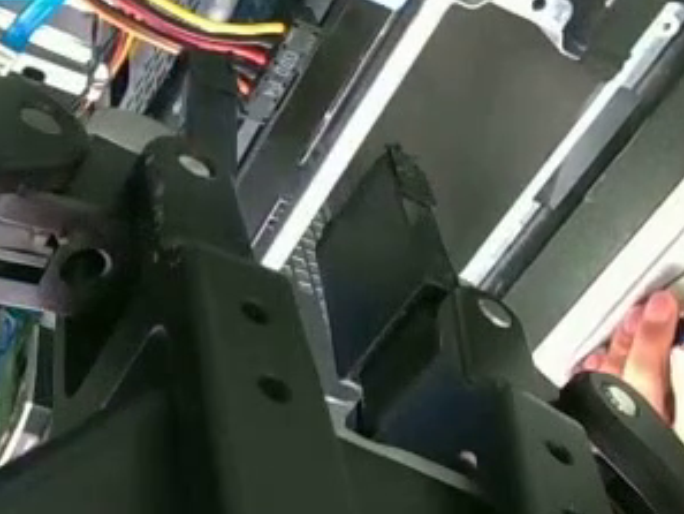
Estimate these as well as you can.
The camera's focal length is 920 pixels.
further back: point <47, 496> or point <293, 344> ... point <293, 344>
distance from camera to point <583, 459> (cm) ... 9.7
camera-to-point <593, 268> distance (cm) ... 21.7
